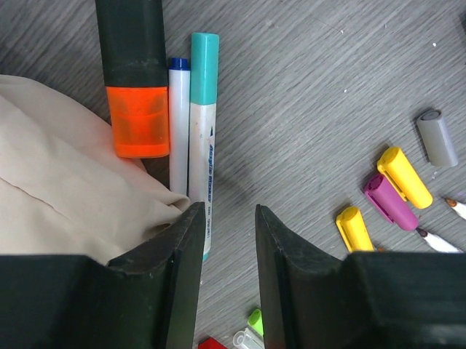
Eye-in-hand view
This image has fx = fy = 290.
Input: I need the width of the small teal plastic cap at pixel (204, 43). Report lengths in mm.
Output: 12 mm
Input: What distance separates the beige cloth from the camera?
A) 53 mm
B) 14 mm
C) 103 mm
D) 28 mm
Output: C
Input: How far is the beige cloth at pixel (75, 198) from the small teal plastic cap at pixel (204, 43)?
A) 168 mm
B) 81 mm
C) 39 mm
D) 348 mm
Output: B
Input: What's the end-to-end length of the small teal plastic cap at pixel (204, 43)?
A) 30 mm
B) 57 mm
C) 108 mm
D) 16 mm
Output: A
